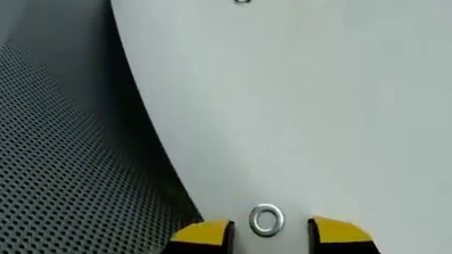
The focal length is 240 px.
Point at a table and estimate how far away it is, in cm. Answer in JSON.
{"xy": [430, 88], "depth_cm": 15.8}
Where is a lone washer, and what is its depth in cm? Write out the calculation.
Location: (265, 221)
Edge pixels: (248, 220), (284, 220)
Size in the image = 284 - 248 = 36 px
Actual size ≈ 2.0 cm
Distance = focal length × actual size / size in the image = 240 × 2.0 / 36 = 13.3 cm
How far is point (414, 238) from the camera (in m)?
0.110
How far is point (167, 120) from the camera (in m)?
0.166
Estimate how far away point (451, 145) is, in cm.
13.4
